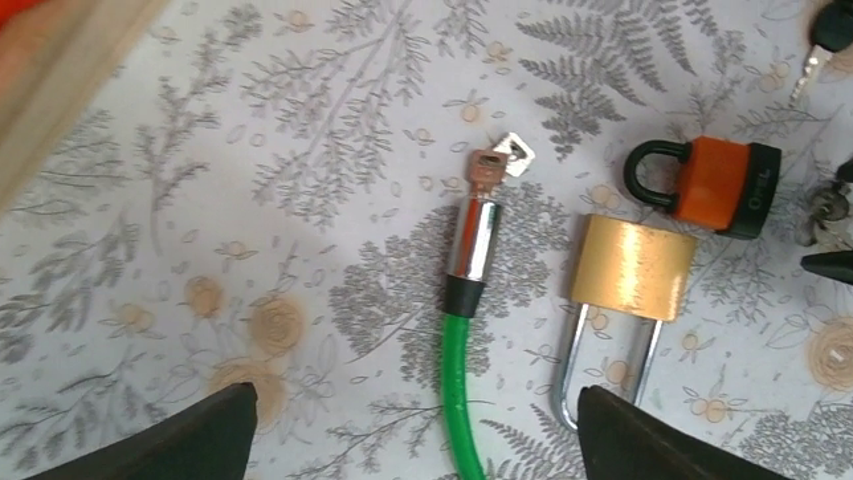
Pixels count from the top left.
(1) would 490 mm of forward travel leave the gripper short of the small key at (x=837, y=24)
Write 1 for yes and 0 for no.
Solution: 0
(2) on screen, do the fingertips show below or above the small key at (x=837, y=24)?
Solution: Below.
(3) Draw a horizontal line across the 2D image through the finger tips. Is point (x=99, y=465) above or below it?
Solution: Below.
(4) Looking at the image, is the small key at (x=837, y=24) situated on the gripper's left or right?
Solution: Right.
